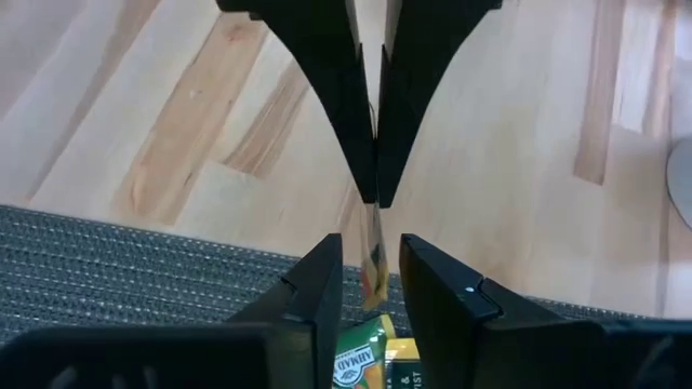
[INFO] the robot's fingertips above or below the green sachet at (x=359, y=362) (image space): above
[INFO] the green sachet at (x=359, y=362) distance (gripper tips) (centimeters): 11.6
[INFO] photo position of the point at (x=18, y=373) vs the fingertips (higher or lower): lower
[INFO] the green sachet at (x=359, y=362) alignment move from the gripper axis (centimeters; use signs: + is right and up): [-0.2, -10.2]
